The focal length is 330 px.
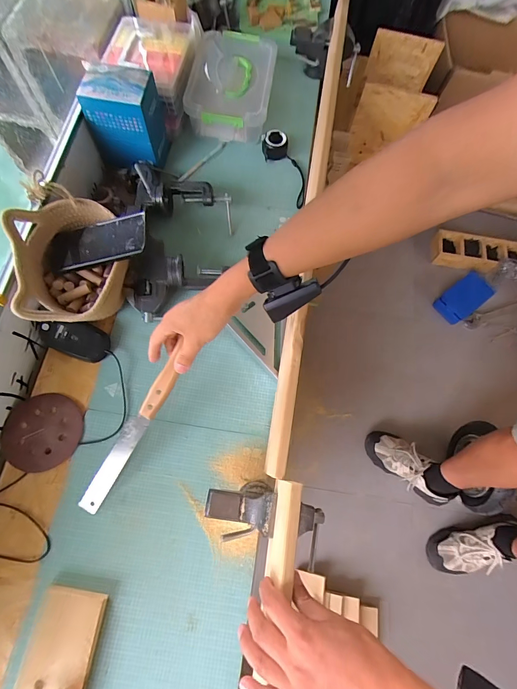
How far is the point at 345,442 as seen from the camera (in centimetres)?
106.2

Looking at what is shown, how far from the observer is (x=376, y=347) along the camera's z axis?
1.186 m

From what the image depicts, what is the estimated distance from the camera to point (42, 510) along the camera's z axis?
49.2 centimetres

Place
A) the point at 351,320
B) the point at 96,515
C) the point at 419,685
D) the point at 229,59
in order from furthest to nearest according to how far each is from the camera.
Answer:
the point at 351,320, the point at 229,59, the point at 96,515, the point at 419,685

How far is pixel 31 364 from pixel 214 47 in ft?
2.426

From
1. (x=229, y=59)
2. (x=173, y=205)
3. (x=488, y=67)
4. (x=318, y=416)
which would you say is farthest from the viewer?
(x=488, y=67)

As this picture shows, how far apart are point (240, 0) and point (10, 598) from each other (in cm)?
131.9

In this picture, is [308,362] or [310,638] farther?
[308,362]

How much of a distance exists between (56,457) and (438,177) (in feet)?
1.951

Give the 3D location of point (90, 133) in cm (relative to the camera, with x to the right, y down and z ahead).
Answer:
(-31.0, -39.0, 61.8)

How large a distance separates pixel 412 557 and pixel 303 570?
1.064 feet

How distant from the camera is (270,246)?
1.142 feet

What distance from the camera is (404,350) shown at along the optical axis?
3.935 ft

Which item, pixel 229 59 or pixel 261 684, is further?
pixel 229 59

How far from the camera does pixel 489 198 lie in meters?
0.258

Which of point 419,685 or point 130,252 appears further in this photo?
point 130,252

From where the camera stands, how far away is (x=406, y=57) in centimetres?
103.4

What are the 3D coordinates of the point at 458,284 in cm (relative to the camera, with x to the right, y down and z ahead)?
(73.5, -22.2, 123.3)

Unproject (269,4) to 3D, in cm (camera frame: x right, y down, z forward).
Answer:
(2.7, -87.1, 85.8)

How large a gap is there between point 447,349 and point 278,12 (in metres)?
1.127

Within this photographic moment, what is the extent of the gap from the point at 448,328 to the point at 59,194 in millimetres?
1245

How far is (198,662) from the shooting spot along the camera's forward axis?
17.45 inches

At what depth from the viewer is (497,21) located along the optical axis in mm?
1358
